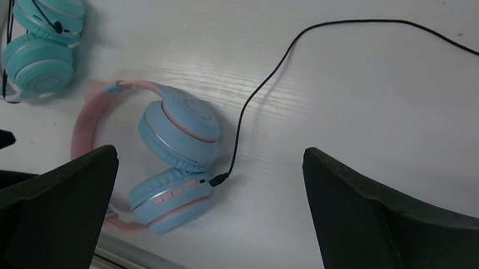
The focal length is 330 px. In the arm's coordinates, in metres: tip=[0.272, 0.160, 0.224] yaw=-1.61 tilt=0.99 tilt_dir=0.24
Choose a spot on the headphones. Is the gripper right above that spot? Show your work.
Headphones: at (36, 62)
Where the gripper would land: (292, 142)
Gap right in the picture: about -0.288 m
Gap up in the picture: about 0.092 m
Picture right, in the arm's axes = (cos(yaw), sin(yaw)) = (cos(-1.61), sin(-1.61)) = (-0.039, -0.999)
Picture up, in the arm's axes = (-sin(yaw), cos(yaw)) = (0.999, -0.039)
Move = gap right * picture right + gap up * picture up = -0.288 * (-0.039, -0.999) + 0.092 * (0.999, -0.039) = (0.103, 0.284) m
Goal = tip + move = (0.272, 0.160) + (0.103, 0.284) = (0.375, 0.444) m
Distance to move = sqrt(0.103^2 + 0.284^2) = 0.302 m
Lined up (within 0.02 m)? 0.302 >= 0.02, so no
